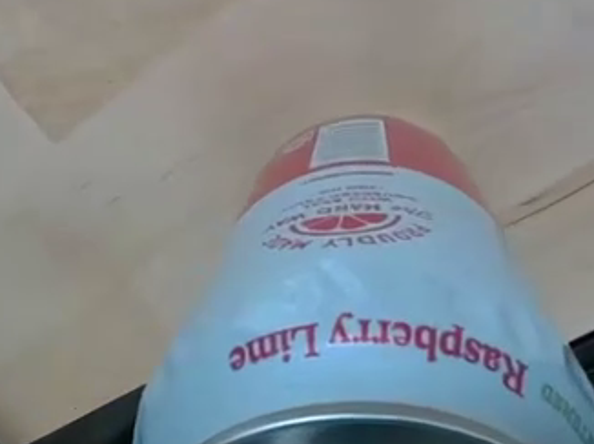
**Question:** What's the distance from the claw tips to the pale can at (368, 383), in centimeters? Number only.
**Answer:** 4.6

